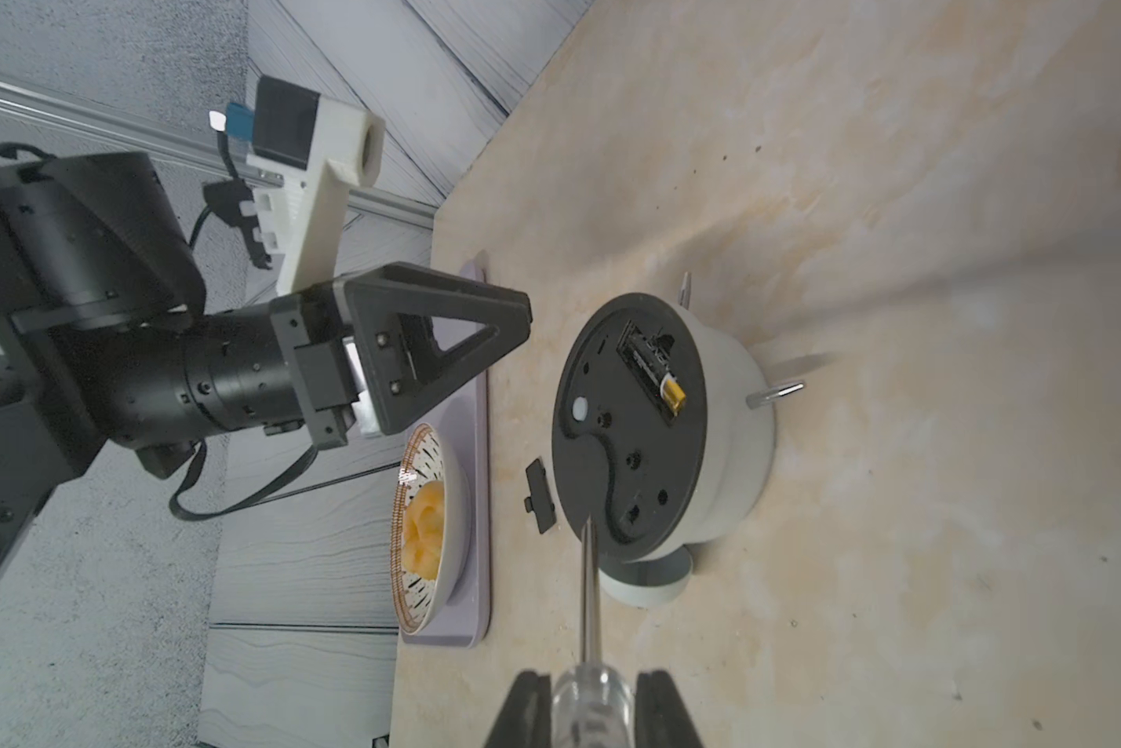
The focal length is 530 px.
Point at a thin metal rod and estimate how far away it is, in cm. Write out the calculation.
Position in the image: (791, 388)
Endpoints: (747, 403), (805, 383)
Apparent span = √((805 - 747)² + (403 - 383)²) = 61 px
Actual span ≈ 2.7 cm
Depth = focal length · actual span / apparent span = 530 · 2.7 / 61 = 23.5 cm
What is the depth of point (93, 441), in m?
0.230
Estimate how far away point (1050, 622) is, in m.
0.147
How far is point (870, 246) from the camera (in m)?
0.204
